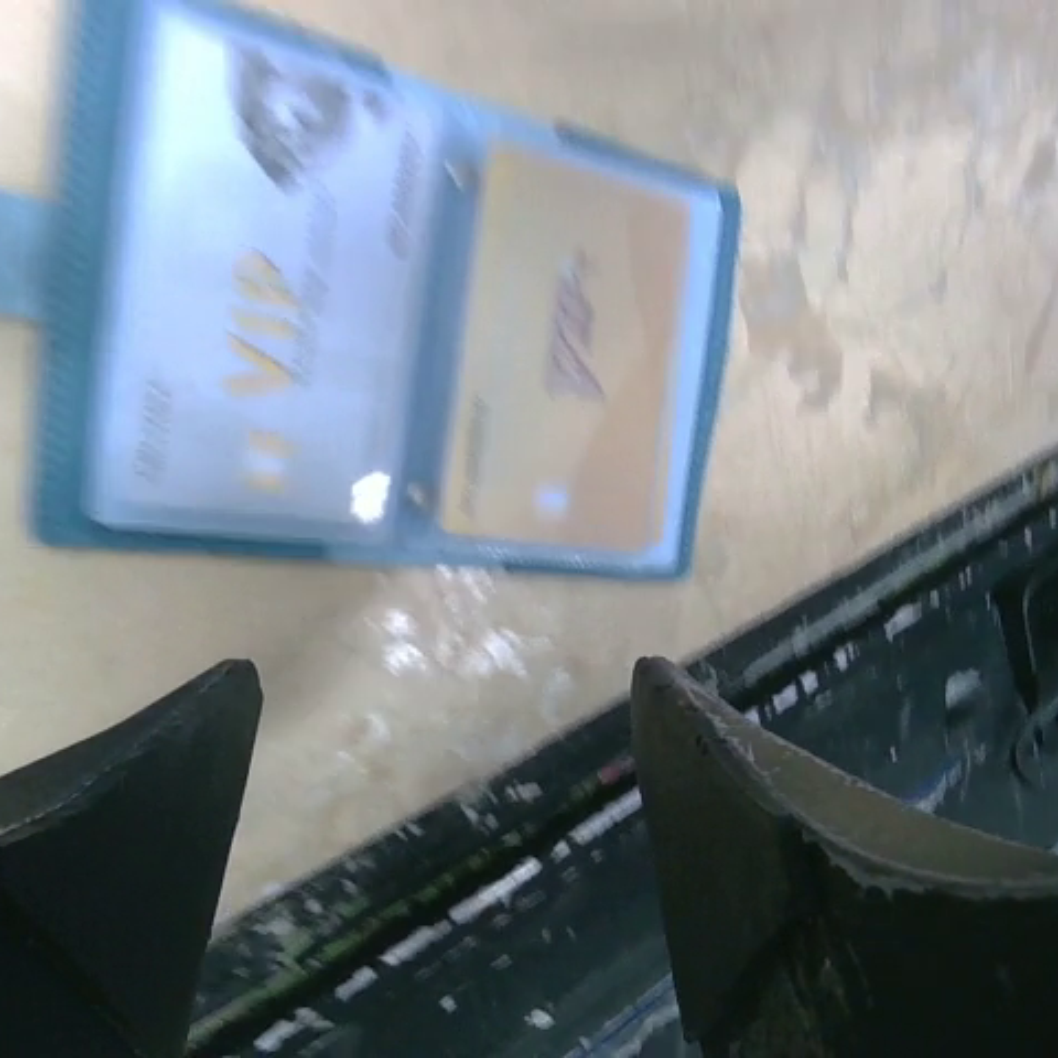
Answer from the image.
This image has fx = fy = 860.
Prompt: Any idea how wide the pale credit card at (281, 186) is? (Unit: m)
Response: 0.059 m.

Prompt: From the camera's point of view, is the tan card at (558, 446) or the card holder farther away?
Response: The tan card.

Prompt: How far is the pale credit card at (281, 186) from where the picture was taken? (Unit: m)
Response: 0.165 m.

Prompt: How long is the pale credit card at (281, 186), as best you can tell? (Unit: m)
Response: 0.092 m.

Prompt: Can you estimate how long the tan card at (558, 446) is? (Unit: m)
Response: 0.089 m.

